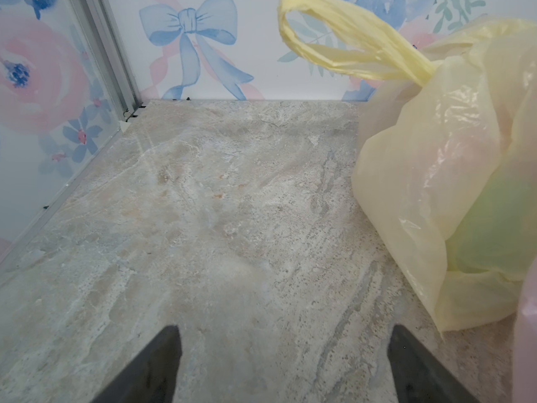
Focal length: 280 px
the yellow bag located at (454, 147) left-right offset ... right by 87 millimeters
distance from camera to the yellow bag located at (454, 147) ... 144 millimeters
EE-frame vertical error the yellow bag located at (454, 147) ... up by 35 millimeters
